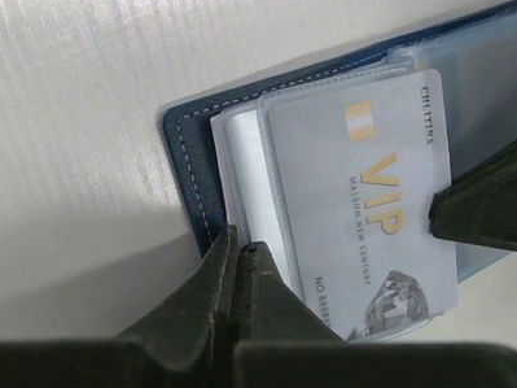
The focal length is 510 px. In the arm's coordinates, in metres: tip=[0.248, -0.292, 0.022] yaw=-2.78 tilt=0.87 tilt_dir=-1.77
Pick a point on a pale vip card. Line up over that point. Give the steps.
Pale vip card: pixel (360, 151)
Spot straight below the gripper: (234, 246)
Error right in the image ~ 0.037 m
Error up in the image ~ 0.029 m
Image right, in the arm's axes = (cos(yaw), sin(yaw)) = (cos(-2.78), sin(-2.78)) = (-0.935, -0.354)
Image up, in the arm's axes = (-sin(yaw), cos(yaw)) = (0.354, -0.935)
Move = error right * image right + error up * image up = 0.037 * (-0.935, -0.354) + 0.029 * (0.354, -0.935) = (-0.024, -0.040) m
Goal = tip + move = (0.248, -0.292) + (-0.024, -0.040) = (0.224, -0.332) m
Length of the move = sqrt((-0.024)**2 + (-0.040)**2) = 0.047 m
Lined up already (within 0.02 m)? 0.047 >= 0.02, so no
